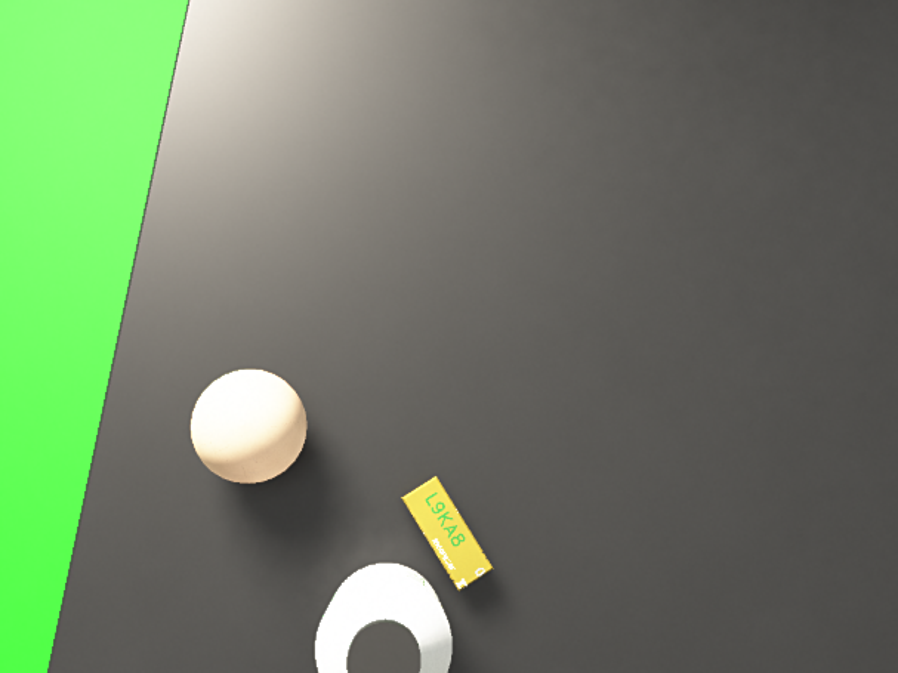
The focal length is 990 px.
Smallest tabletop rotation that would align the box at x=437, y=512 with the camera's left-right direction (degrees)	58
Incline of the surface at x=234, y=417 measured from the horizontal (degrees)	9
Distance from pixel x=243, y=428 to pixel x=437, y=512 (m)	0.110
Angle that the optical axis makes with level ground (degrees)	81
